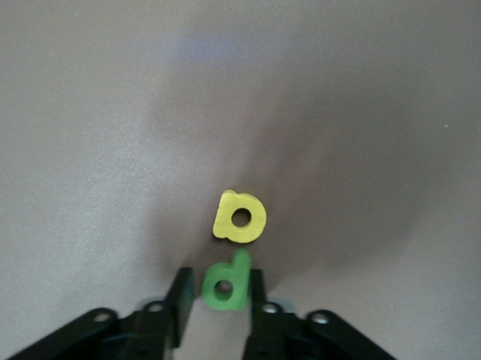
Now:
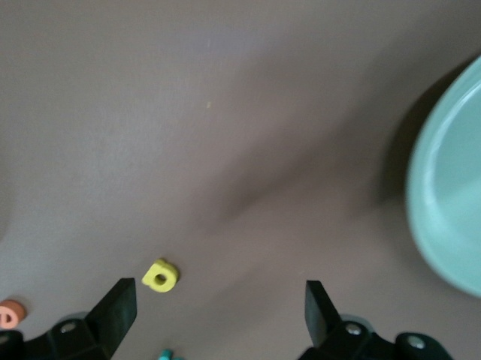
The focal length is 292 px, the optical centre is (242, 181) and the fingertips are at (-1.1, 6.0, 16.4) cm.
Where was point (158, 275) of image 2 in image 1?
[236, 211]
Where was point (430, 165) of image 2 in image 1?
out of view
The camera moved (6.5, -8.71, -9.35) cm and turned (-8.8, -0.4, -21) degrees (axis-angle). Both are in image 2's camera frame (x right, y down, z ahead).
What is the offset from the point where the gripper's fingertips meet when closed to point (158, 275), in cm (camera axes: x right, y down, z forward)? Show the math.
In image 1: (236, 211)
Lens distortion: small
Without the rotation = (236, 211) rotated by (8.8, 0.4, 21) degrees = (236, 163)
Disparity in y = 163 - 275 = -112 px
Pixels from centre = 163 - 181 = -18 px
Depth = (focal length * move down - pixels from centre * move ahead) / disparity = (292 * (-8.71) - (-18) * (-9.35)) / (-112) = (-2543.32 - 168.3) / (-112) = -2711.62 / (-112) = 24.2 cm
Right of the camera = (x - centre x) * depth / focal length = (158 - 242) * 24.2 / 292 = -7.0 cm
Down from the camera = (y - centre y) * depth / focal length = (275 - 181) * 24.2 / 292 = 7.8 cm
Offset = (right, down, depth) - fingertips = (-7.0, 7.8, 24.2) - (-1.1, 6.0, 16.4) = (-5.9, 1.8, 7.8) cm
Would closing now pinch that exact spot? no
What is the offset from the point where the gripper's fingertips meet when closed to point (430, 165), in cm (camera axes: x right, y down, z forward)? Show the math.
In image 1: out of view, so can't triangulate
Estimated depth: about 19.4 cm
Right of the camera = (x - centre x) * depth / focal length = (430 - 242) * 19.4 / 292 = 12.5 cm
Down from the camera = (y - centre y) * depth / focal length = (165 - 181) * 19.4 / 292 = -1.1 cm
Offset = (right, down, depth) - fingertips = (12.5, -1.1, 19.4) - (-1.1, 6.0, 16.4) = (13.6, -7.1, 3.0) cm
Would closing now pinch that exact spot? no
